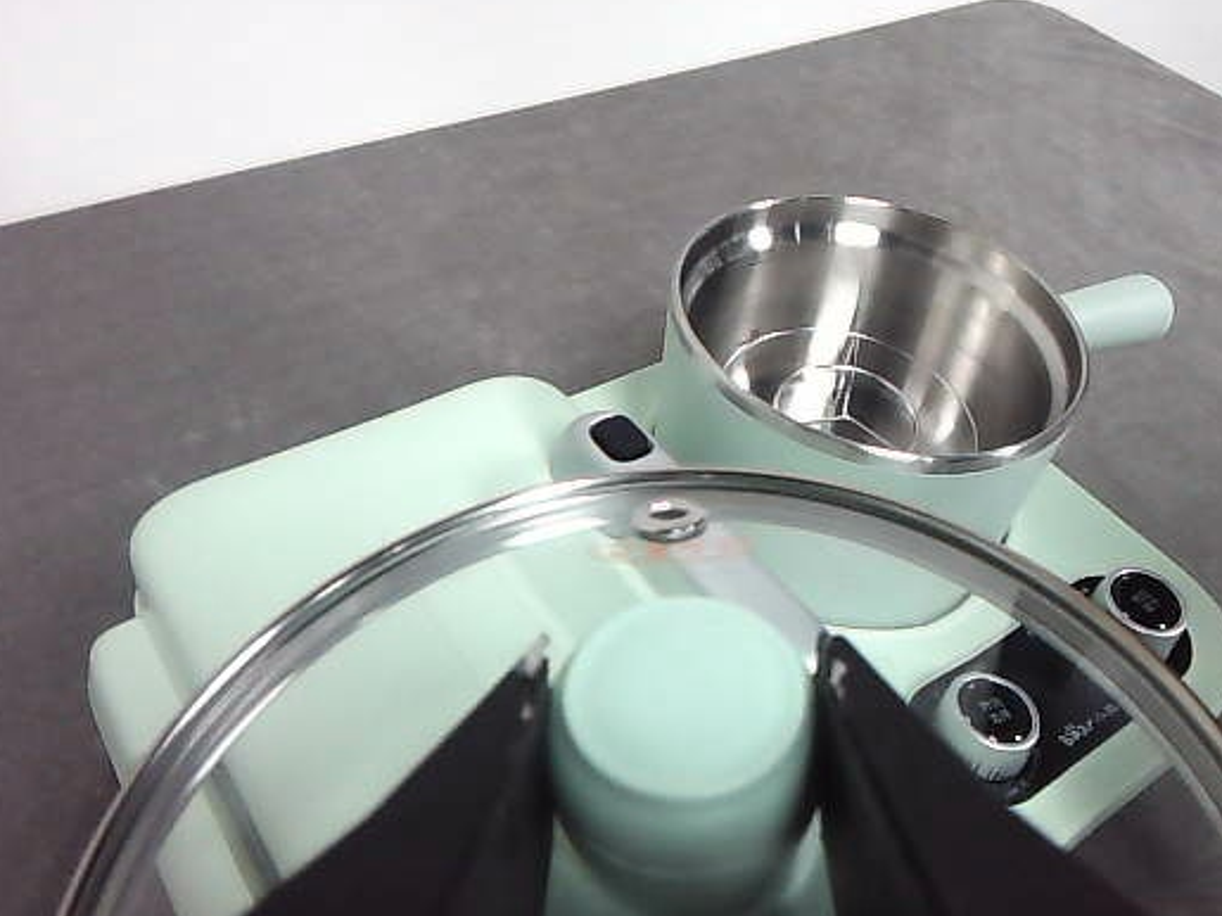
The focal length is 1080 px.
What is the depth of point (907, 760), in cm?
9.2
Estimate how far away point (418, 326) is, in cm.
57.9
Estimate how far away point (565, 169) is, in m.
0.711
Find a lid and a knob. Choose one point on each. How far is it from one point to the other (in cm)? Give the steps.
Lid: pixel (684, 724), depth: about 10.4 cm
Knob: pixel (985, 717), depth: about 35.8 cm
Offset in the image plane: about 12.1 cm
Depth offset = 35.8 - 10.4 = 25.4 cm
Distance = sqrt(offset in the image plane^2 + depth offset^2) = sqrt(12.1^2 + 25.4^2) = 28.1 cm
